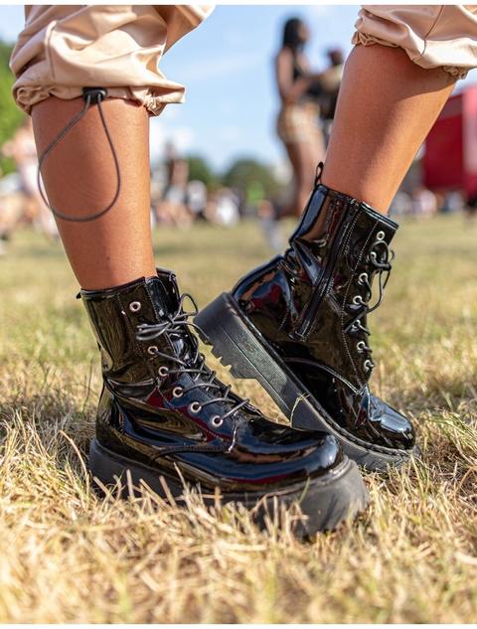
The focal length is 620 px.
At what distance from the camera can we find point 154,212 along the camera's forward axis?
20234 mm

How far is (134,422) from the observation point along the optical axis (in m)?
1.12

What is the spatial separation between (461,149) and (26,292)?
3589 millimetres

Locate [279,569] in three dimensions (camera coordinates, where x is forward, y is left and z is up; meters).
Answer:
(0.85, -0.06, -0.35)

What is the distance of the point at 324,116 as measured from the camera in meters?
5.30

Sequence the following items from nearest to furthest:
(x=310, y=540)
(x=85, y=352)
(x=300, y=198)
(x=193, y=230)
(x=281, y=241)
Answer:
(x=310, y=540) < (x=85, y=352) < (x=300, y=198) < (x=281, y=241) < (x=193, y=230)

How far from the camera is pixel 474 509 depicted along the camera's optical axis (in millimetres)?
1028

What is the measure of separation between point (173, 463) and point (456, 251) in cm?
574

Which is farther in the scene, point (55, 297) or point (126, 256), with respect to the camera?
point (55, 297)

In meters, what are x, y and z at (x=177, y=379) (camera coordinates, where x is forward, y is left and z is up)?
(1.10, 0.11, -0.11)

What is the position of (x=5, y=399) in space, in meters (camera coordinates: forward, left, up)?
(1.50, 0.56, -0.21)

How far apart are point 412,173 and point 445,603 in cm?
4489

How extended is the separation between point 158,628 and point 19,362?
4.17 feet

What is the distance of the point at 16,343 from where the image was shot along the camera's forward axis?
2.07 m

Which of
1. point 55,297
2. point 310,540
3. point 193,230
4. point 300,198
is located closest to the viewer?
point 310,540

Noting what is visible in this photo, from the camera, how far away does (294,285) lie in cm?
128

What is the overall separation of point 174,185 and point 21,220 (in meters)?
7.29

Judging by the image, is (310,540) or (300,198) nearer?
(310,540)

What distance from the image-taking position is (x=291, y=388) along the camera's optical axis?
4.16 ft

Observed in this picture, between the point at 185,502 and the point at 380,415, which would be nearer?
the point at 185,502

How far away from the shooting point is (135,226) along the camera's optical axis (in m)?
1.06

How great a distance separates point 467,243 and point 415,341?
227 inches

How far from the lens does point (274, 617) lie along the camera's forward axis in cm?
74
